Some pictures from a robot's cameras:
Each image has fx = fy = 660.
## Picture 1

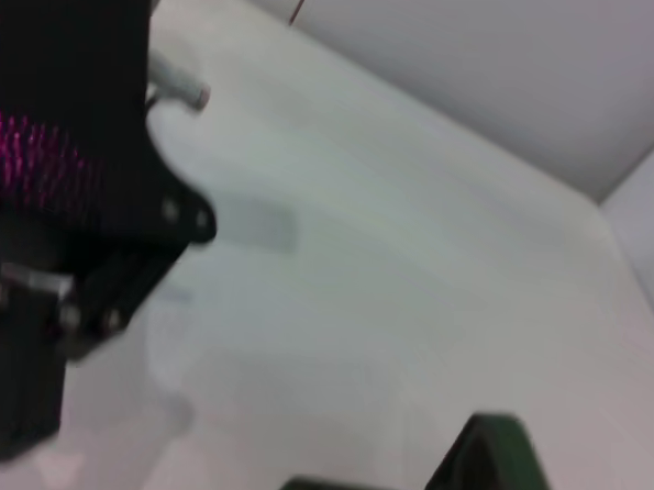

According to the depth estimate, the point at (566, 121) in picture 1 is 644 mm from the camera.
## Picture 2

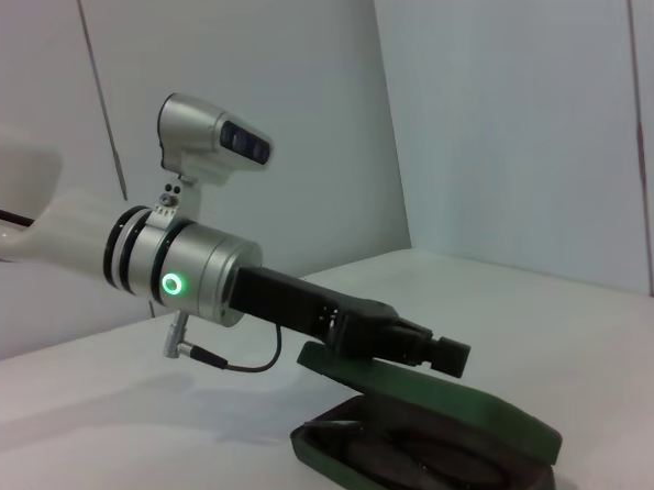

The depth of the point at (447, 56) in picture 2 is 758 mm.
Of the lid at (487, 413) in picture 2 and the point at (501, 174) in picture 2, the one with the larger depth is the point at (501, 174) in picture 2.
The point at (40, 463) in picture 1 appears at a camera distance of 230 mm.
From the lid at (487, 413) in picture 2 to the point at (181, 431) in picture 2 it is 246 mm.
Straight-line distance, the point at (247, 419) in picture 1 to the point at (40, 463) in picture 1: 87 mm.
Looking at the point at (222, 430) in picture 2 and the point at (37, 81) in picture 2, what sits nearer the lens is the point at (222, 430) in picture 2.
